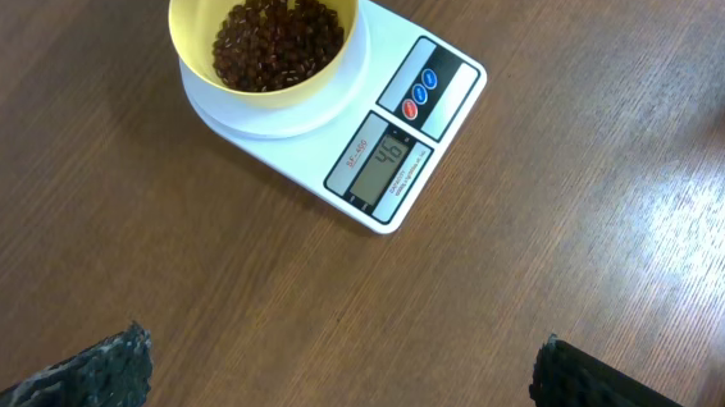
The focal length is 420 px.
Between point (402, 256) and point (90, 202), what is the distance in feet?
0.817

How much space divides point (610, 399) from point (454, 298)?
230 mm

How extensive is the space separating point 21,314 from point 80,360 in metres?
0.313

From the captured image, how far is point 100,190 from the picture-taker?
32.3 cm

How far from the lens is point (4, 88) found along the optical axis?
345mm

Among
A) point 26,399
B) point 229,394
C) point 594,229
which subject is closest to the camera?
point 26,399

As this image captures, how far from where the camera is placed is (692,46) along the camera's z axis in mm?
342

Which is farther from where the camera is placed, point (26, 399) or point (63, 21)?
point (63, 21)

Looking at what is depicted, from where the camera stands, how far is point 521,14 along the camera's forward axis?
352 mm

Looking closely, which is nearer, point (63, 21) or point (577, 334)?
point (577, 334)

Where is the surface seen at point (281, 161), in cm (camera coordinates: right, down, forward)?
(-5.9, -3.0, 30.1)

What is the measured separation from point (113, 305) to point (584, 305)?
1.132ft

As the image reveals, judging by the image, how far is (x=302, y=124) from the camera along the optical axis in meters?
0.296

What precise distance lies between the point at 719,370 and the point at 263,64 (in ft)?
1.245

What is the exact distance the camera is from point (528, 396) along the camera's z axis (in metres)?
0.285

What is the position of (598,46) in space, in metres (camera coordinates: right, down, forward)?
(0.192, -0.127, 0.344)

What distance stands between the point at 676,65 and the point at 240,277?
0.381 m

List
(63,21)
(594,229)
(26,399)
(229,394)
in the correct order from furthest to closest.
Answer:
(63,21) > (594,229) > (229,394) > (26,399)

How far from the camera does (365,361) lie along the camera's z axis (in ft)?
0.956

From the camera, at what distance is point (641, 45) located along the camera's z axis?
343 millimetres

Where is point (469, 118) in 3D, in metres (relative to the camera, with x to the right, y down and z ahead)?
(0.084, -0.067, 0.331)

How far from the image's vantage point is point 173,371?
0.955ft
